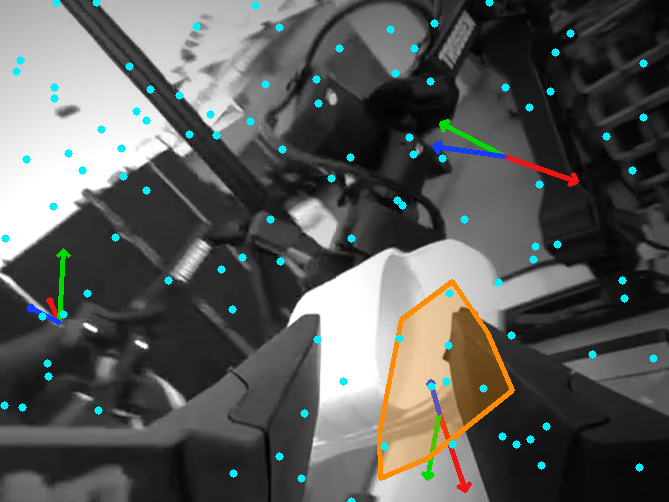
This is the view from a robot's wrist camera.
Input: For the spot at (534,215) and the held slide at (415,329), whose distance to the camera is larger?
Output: The spot at (534,215)
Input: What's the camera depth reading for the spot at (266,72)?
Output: 16.4 ft
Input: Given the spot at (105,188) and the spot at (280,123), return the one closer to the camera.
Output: The spot at (280,123)
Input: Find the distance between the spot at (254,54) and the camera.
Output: 16.2 ft
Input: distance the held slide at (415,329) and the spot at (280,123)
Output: 0.7 ft
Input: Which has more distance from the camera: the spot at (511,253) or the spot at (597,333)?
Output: The spot at (511,253)
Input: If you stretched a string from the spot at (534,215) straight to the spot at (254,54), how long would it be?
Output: 11.6 ft
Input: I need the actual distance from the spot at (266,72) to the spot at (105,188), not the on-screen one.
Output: 10.3 ft
